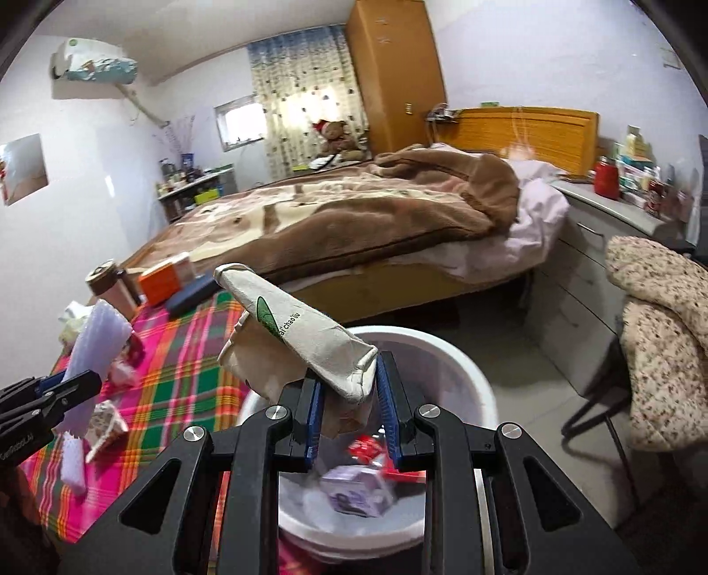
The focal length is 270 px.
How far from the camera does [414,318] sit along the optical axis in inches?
40.76

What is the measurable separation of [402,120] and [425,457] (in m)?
2.176

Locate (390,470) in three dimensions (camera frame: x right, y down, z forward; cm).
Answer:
(4.4, 17.9, 23.1)

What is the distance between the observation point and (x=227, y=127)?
7.303ft

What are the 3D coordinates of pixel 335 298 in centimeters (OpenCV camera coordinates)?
(-3.4, 1.3, 73.2)

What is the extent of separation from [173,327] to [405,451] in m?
0.462

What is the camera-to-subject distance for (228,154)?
236.0 centimetres

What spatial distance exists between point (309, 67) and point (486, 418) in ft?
9.710

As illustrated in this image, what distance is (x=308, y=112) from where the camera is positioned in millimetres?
2226

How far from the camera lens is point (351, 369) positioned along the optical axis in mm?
103

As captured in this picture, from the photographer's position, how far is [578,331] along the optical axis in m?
0.581

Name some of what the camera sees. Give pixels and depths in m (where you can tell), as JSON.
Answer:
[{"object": "bin", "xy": [469, 372], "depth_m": 0.234}, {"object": "crumpled beige paper bag", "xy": [301, 332], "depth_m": 0.104}, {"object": "blanket", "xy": [655, 336]}]

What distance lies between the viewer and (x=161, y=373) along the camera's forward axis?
0.307 metres

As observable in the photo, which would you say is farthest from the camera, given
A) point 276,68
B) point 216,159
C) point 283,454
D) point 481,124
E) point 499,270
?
point 216,159

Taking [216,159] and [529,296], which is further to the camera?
[216,159]

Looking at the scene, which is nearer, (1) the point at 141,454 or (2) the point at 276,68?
(1) the point at 141,454

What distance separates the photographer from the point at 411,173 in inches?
48.41

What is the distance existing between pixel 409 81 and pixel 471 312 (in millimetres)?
1760
